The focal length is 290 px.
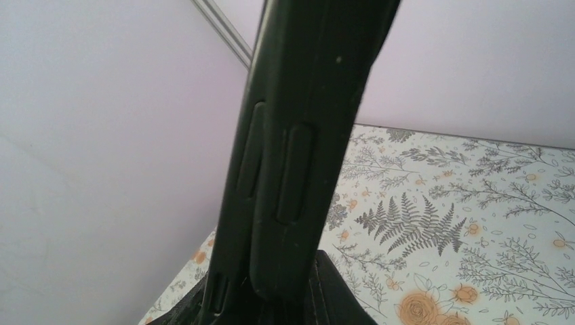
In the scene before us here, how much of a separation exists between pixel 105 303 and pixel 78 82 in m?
0.47

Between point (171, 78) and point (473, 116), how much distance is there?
0.57 m

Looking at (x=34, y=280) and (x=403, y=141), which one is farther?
(x=34, y=280)

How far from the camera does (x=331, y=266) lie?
8.0 cm

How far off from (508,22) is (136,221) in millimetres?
713

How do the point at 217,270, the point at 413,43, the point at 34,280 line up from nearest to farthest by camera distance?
the point at 217,270 < the point at 413,43 < the point at 34,280

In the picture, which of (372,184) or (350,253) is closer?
(350,253)

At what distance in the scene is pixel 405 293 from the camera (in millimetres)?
357

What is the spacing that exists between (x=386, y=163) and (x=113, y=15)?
573mm

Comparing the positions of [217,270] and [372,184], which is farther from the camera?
[372,184]

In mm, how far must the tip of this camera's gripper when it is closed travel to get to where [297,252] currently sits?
44

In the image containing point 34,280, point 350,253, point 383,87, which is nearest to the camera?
point 350,253

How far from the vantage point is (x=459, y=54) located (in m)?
0.35

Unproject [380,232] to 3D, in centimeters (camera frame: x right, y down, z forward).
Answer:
(13.6, 10.0, 43.0)

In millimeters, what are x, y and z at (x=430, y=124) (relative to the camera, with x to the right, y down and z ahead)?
(241, -68, 492)

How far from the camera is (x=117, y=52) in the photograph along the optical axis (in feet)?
1.82

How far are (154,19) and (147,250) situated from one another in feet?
1.65

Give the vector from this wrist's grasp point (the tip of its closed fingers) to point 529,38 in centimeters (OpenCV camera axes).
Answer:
(23.9, -16.1, 19.4)

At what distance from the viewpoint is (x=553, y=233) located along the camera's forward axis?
0.31 metres

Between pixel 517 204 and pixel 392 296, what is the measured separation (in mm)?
189

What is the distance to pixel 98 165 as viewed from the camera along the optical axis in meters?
0.58

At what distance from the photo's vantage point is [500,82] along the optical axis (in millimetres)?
347

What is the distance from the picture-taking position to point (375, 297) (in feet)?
1.23

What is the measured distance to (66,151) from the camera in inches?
21.39

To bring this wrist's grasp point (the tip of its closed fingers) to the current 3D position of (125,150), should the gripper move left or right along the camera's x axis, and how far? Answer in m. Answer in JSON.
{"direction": "left", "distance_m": 0.341}

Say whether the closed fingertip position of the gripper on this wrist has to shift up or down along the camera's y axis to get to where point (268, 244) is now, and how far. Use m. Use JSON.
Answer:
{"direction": "up", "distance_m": 0.019}

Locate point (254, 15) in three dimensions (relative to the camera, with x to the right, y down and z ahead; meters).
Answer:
(-0.066, -0.290, 0.560)
